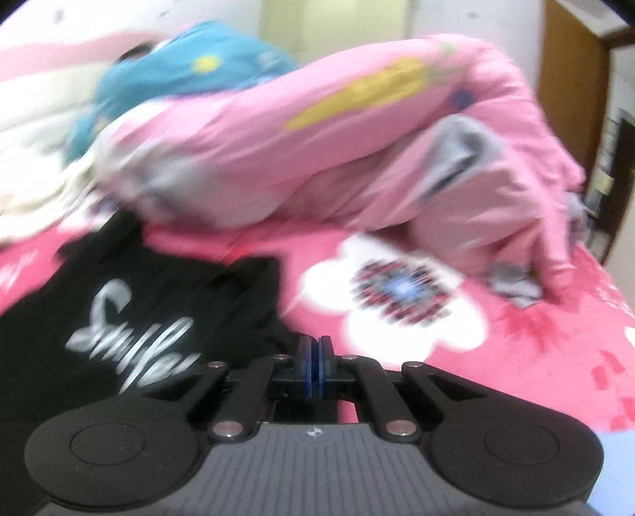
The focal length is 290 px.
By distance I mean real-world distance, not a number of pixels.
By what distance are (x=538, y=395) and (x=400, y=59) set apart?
481 millimetres

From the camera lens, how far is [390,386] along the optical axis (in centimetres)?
7.9

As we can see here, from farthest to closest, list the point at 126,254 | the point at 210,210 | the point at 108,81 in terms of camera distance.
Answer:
the point at 108,81
the point at 210,210
the point at 126,254

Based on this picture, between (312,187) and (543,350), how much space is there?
0.416 meters

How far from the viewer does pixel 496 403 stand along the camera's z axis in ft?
0.200

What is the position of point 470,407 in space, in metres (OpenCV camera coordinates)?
(0.039, 0.034, 0.061)

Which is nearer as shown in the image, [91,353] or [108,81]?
[91,353]

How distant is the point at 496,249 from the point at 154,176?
0.527 meters

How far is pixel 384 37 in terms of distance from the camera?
1466 mm

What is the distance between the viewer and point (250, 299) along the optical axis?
0.289 metres

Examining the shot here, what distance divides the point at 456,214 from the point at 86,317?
0.480 meters

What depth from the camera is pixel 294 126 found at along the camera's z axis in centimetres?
34.6

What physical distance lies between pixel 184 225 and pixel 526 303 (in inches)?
21.43

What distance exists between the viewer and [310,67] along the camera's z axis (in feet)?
1.188

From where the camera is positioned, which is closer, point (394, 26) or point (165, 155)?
point (165, 155)

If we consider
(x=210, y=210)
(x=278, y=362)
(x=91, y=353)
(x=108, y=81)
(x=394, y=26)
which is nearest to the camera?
(x=278, y=362)

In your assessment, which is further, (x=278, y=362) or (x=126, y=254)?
(x=126, y=254)

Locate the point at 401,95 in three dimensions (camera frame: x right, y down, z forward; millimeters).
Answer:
(128, -261, 367)

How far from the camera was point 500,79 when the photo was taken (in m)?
0.412

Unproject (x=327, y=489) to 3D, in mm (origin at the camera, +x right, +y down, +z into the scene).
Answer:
(2, 37, 41)

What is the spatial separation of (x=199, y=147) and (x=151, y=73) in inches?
16.22

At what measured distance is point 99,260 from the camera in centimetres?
31.7

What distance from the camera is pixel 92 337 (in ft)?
0.770
